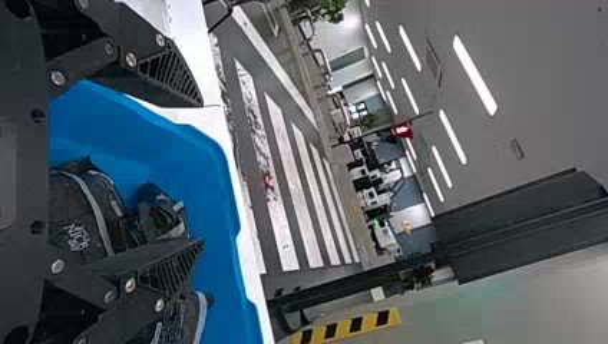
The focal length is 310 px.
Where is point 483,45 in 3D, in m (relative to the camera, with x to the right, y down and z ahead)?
(2.147, -1.541, 3.789)

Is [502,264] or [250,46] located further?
[250,46]

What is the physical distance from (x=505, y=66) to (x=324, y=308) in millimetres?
3323

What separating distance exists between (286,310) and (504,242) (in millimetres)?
1544

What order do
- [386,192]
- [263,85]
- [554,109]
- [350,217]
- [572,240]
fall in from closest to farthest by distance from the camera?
[572,240] < [554,109] < [263,85] < [350,217] < [386,192]

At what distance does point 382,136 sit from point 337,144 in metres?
1.022

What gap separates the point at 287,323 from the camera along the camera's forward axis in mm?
2245

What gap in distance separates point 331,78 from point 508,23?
529.7 cm

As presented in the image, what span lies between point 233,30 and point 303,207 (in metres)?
2.273

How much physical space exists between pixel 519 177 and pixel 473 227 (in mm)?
3320

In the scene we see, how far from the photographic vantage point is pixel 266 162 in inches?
122.47

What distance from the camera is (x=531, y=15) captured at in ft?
9.126

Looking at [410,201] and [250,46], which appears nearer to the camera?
[250,46]

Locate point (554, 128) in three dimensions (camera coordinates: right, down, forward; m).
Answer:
(2.414, -0.417, 3.036)

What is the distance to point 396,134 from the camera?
22.725 ft

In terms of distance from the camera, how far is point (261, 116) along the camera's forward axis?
3500mm

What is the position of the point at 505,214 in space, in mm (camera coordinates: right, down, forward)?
(922, 206, 1451)

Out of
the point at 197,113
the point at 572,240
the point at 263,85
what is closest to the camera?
the point at 197,113

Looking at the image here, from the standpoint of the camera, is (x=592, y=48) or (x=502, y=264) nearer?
(x=502, y=264)

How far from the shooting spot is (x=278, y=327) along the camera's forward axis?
216.4cm

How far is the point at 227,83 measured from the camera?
2872mm

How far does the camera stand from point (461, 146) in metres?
6.038

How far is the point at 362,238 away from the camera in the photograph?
7033 millimetres
